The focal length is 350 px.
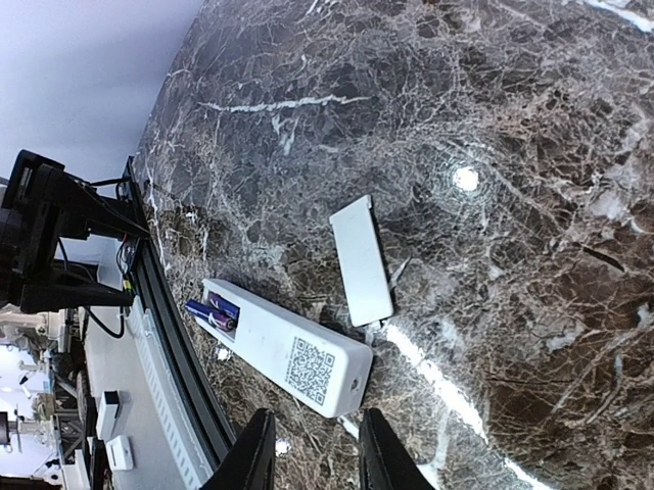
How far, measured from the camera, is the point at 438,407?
130 mm

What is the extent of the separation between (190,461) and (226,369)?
12.1 centimetres

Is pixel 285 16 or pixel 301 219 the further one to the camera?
pixel 285 16

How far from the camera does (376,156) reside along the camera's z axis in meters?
0.18

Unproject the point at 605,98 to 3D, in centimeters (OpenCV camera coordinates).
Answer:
(11.1, -5.7, 9.5)

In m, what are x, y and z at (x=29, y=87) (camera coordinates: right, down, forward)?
(-0.538, -0.296, 0.452)

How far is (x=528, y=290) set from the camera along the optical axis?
0.11 m

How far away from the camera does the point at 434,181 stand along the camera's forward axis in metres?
0.15

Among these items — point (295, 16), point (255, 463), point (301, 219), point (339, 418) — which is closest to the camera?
point (255, 463)

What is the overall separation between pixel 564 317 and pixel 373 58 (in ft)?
0.56

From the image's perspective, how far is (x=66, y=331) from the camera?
1.05 metres

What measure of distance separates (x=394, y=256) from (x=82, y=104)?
2.208 feet

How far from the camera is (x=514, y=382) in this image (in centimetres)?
11.0

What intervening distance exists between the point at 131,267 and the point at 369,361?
16.61 inches

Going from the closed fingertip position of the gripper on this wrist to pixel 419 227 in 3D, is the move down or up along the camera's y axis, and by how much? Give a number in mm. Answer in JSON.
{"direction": "up", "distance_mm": 60}

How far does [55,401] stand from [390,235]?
3481mm

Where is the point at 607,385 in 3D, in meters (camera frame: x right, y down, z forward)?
(0.099, 0.048, 0.084)

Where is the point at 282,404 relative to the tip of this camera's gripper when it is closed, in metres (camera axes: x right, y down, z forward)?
(-0.022, 0.045, 0.105)

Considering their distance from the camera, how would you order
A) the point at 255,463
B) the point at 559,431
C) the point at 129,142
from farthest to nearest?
the point at 129,142 > the point at 559,431 > the point at 255,463

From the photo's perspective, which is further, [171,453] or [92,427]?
[92,427]

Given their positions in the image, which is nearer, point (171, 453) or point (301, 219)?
point (301, 219)

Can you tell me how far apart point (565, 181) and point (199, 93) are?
0.41 metres

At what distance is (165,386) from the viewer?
0.32 metres

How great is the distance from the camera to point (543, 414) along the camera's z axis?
0.323 ft

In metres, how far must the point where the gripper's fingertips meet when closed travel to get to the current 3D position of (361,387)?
0.06

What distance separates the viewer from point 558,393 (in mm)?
97

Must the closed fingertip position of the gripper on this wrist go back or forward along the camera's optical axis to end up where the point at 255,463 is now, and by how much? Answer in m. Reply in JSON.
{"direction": "back", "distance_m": 0.026}
